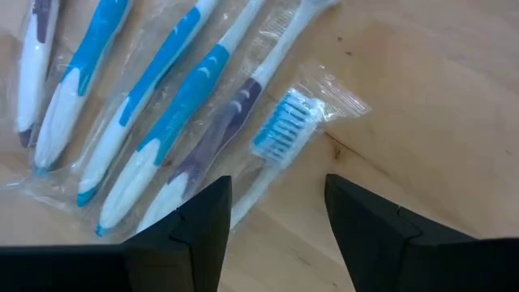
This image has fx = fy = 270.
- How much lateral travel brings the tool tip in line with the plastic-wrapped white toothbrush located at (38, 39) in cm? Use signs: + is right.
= -11.9
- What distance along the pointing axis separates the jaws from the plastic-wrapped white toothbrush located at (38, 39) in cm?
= 4.3
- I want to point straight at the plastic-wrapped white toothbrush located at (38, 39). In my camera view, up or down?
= up
